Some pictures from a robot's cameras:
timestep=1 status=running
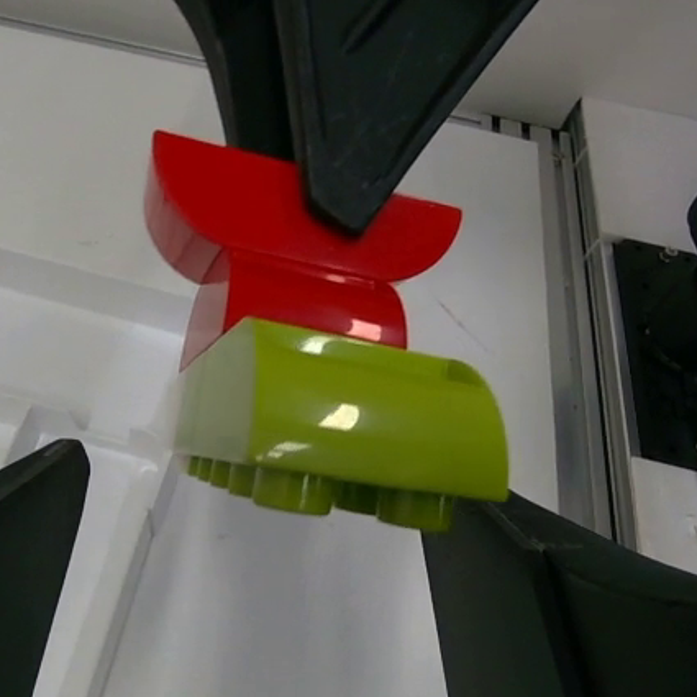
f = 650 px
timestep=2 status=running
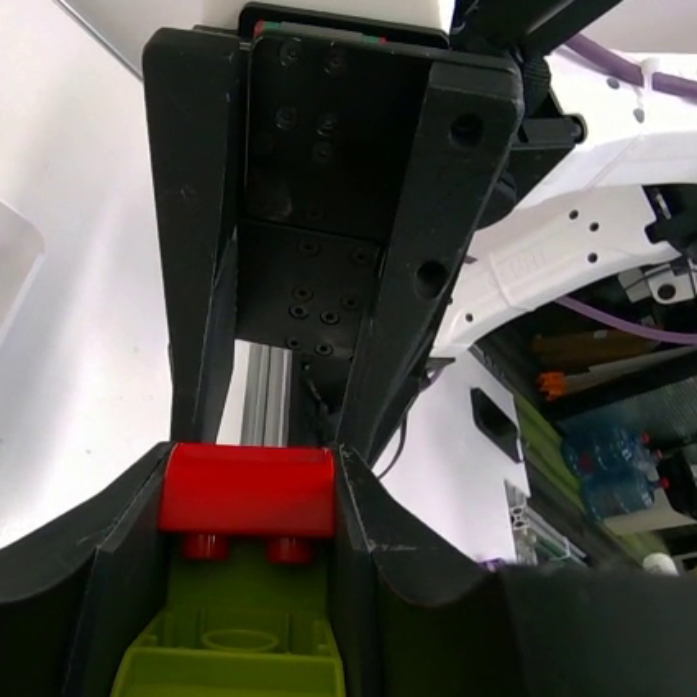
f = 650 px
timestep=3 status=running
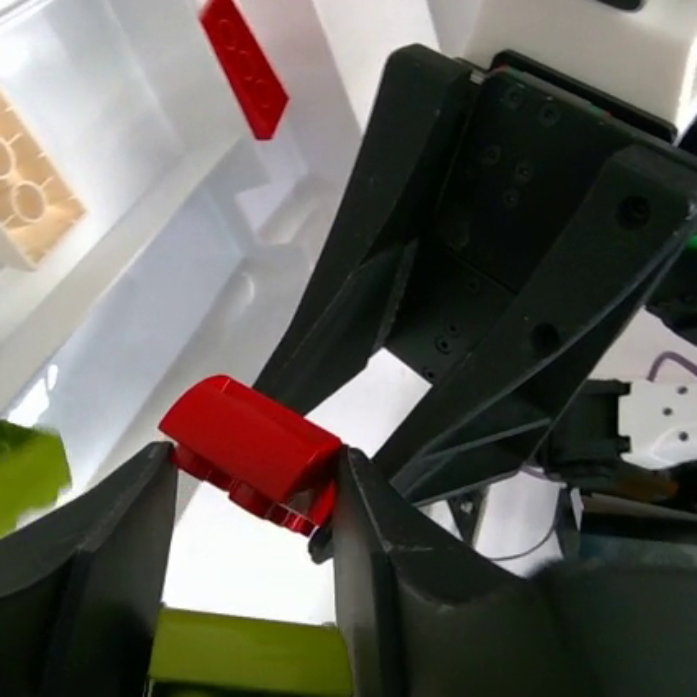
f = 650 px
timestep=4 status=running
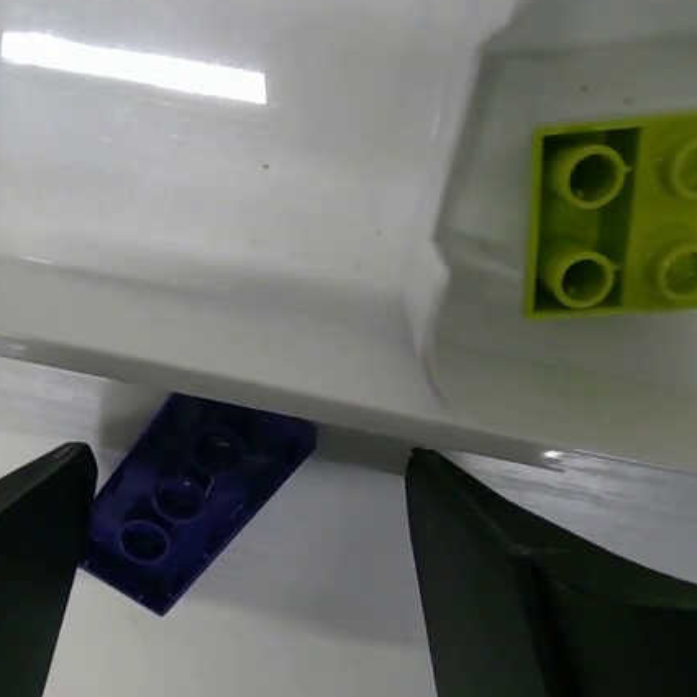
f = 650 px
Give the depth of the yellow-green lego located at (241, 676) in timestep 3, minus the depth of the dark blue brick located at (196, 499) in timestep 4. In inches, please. -1.8
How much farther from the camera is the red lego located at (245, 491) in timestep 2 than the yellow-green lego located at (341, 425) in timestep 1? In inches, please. 1.8
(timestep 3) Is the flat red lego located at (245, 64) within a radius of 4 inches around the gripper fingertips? no
